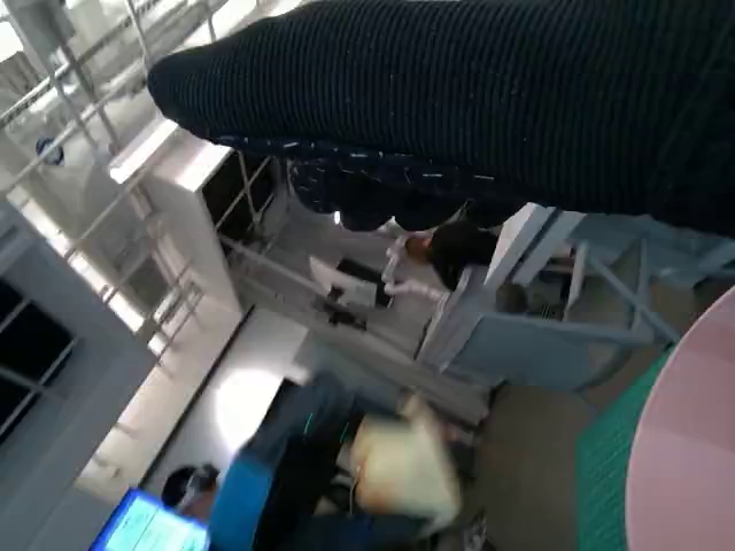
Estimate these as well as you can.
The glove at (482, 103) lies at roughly 6.4 cm from the camera.
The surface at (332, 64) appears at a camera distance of 6.8 cm.
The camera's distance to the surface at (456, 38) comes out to 6.3 cm.
